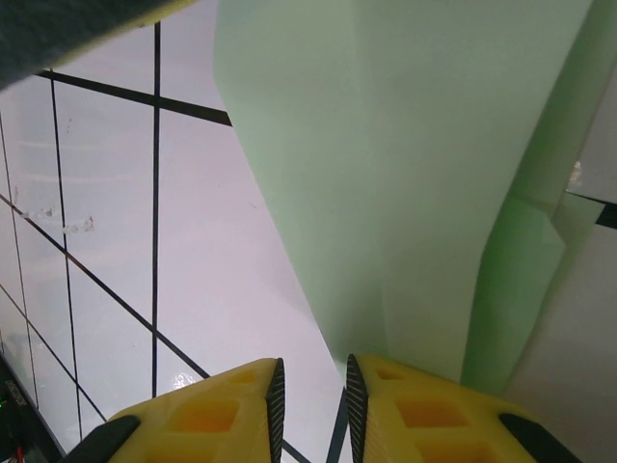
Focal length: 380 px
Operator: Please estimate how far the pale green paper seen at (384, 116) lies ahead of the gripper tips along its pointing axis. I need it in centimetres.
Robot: 1.9cm
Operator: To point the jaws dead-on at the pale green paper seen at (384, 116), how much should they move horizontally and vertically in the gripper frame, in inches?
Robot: 0.6in right; 2.3in up
